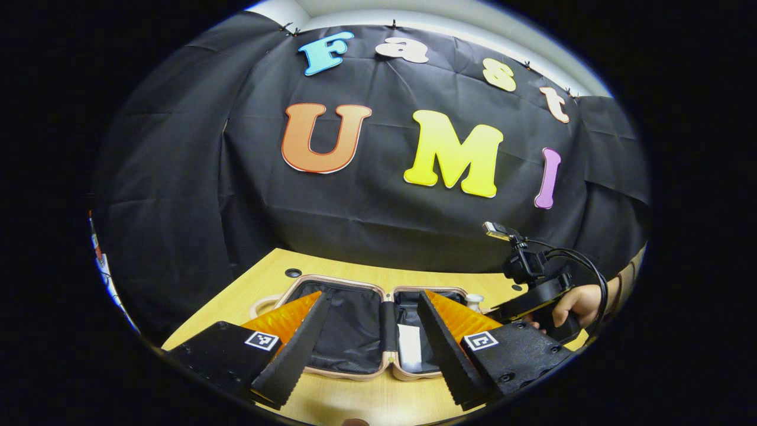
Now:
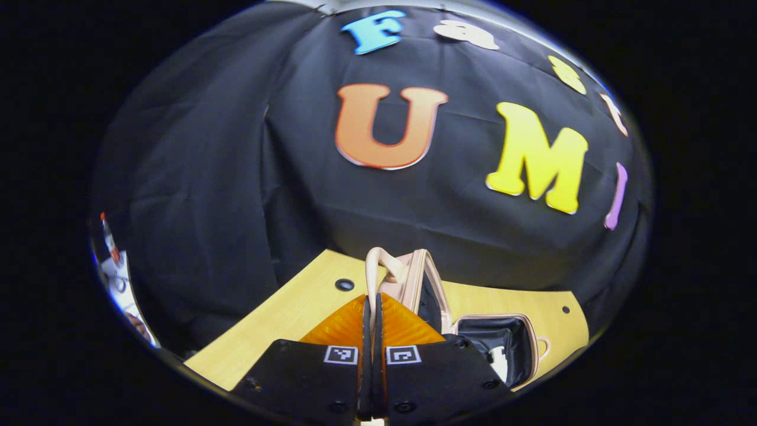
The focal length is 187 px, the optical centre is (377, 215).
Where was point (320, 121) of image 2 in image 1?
[269, 135]
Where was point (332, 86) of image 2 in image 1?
[282, 104]
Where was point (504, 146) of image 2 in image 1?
[418, 146]
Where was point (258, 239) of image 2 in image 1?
[217, 241]
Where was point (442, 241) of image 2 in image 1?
[373, 230]
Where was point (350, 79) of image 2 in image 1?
[296, 99]
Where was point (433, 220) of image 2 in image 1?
[362, 213]
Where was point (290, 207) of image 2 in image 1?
[244, 211]
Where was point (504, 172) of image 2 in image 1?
[418, 167]
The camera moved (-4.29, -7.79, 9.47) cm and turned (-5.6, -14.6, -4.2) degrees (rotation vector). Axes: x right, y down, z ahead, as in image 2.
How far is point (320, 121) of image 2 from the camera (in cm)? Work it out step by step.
Same point in image 1: (269, 135)
Lens distortion: too large to triangulate
Depth by eye ≈ 46.0 cm
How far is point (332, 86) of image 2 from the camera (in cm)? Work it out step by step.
Same point in image 1: (282, 104)
Lens distortion: too large to triangulate
Depth by eye ≈ 42.6 cm
